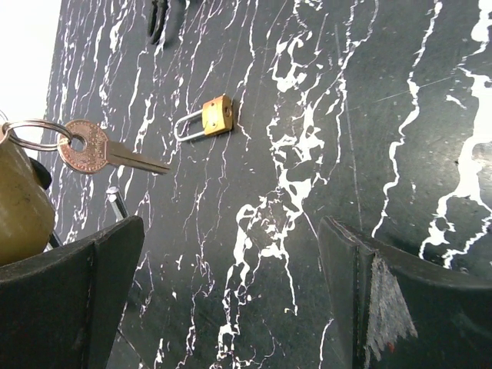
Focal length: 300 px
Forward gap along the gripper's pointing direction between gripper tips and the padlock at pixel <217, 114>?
5.1 inches
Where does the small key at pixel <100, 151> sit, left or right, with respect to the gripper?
left
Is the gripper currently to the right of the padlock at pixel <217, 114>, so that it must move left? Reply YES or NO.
YES
